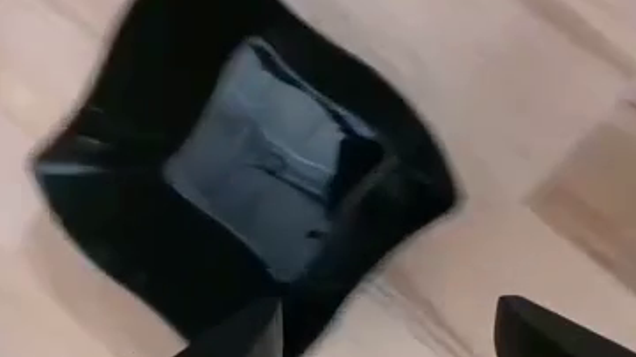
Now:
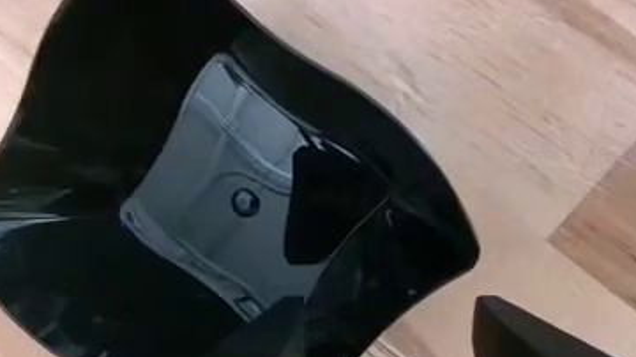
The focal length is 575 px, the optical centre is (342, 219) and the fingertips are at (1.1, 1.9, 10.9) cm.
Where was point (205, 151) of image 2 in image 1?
[242, 119]
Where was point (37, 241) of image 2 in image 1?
[101, 189]
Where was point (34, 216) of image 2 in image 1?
[99, 168]
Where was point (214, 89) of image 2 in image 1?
[254, 66]
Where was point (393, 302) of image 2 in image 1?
[382, 243]
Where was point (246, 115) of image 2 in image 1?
[279, 89]
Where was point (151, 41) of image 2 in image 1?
[208, 26]
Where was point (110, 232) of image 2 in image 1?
[156, 185]
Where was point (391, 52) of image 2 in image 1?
[400, 39]
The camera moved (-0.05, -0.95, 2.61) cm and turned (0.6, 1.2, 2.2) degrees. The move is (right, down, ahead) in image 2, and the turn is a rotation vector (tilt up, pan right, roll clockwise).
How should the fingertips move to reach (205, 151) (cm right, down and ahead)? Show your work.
Match in image 1: (242, 119)
Lens distortion: small
Without the rotation = (242, 119) rotated by (-0.6, -1.2, -2.2) degrees = (226, 129)
Disparity in y = 129 - 151 = -22 px
Pixels from centre = 129 - 219 = -90 px
Depth = (focal length * move down - pixels from centre * move ahead) / disparity = (575 * (-0.95) - (-90) * 2.61) / (-22) = (-546.25 - (-234.9)) / (-22) = -311.35 / (-22) = 14.2 cm
Right of the camera = (x - centre x) * depth / focal length = (205 - 342) * 14.2 / 575 = -3.4 cm
Down from the camera = (y - centre y) * depth / focal length = (151 - 219) * 14.2 / 575 = -1.7 cm
From the fingertips = (right, down, depth) - fingertips = (-3.4, -1.7, 14.2) - (1.1, 1.9, 10.9) = (-4.5, -3.6, 3.3) cm
Would closing now pinch that exact spot? no
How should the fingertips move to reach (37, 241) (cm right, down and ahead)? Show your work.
Match in image 1: (101, 189)
Lens distortion: small
Without the rotation = (101, 189) rotated by (-0.6, -1.2, -2.2) degrees = (86, 204)
Disparity in x = 86 - 37 = 49 px
Pixels from centre = 86 - 342 = -256 px
Depth = (focal length * move right - pixels from centre * move ahead) / disparity = (575 * (-0.05) - (-256) * 2.61) / 49 = (-28.75 - (-668.16)) / 49 = 639.41 / 49 = 13.0 cm
Right of the camera = (x - centre x) * depth / focal length = (37 - 342) * 13.0 / 575 = -6.9 cm
Down from the camera = (y - centre y) * depth / focal length = (241 - 219) * 13.0 / 575 = 0.5 cm
From the fingertips = (right, down, depth) - fingertips = (-6.9, 0.5, 13.0) - (1.1, 1.9, 10.9) = (-8.0, -1.4, 2.1) cm
Would closing now pinch that exact spot? no
